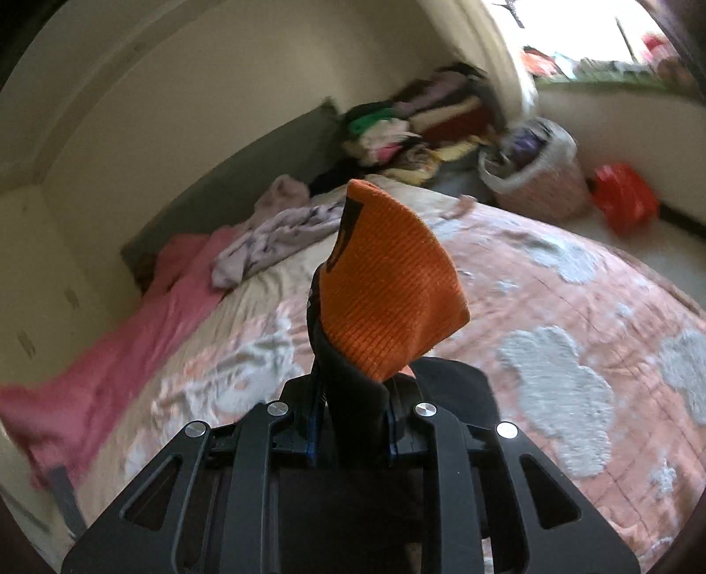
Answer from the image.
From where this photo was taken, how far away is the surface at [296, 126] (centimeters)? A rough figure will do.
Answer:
Roughly 169 centimetres.
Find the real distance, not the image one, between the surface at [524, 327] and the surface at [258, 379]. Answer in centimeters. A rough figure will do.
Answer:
Roughly 40 centimetres.
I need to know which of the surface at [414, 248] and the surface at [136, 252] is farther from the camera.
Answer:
The surface at [136, 252].
